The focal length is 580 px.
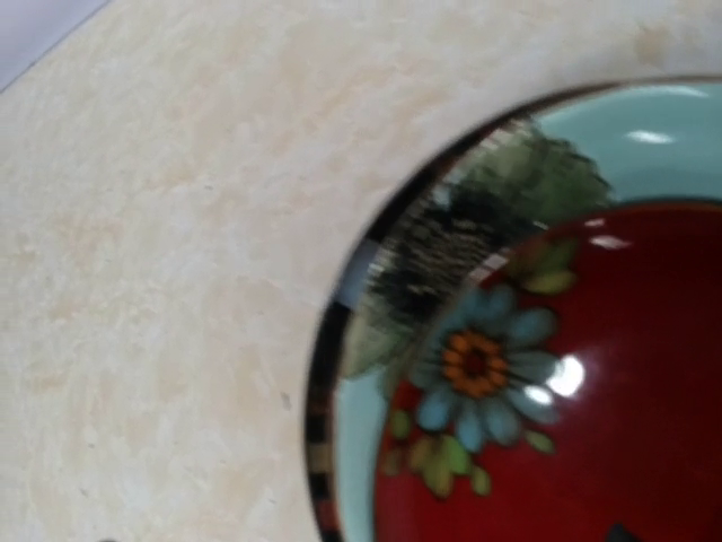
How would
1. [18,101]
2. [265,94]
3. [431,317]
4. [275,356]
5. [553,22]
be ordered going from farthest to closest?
[18,101] → [265,94] → [275,356] → [553,22] → [431,317]

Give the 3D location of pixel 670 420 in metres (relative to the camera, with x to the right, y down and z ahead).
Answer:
(0.081, 0.038, 0.134)

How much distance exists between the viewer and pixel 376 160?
0.892 ft

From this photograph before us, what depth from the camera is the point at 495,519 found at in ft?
0.51

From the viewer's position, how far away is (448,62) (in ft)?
0.86

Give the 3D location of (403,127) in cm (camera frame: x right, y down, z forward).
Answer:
(2.3, -6.8, 26.7)

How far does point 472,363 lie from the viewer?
0.537 feet

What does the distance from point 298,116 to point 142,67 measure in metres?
0.18

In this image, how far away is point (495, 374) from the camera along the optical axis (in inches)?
6.34

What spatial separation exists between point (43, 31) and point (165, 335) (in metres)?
0.40

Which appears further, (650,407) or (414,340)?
(414,340)

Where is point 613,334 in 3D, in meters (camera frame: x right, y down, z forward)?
(0.069, 0.017, 0.146)

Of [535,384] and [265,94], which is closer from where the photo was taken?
[535,384]

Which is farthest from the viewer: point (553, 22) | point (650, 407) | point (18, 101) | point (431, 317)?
point (18, 101)

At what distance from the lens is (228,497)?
0.28 metres

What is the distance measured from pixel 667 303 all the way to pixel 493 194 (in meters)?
0.06

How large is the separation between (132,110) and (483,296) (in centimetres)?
33.3

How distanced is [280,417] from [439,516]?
0.415 ft

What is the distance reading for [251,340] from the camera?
0.29 metres

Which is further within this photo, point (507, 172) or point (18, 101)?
point (18, 101)

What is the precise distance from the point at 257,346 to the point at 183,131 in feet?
0.52

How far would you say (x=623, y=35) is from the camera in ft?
0.72

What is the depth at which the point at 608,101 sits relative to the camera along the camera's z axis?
0.504ft
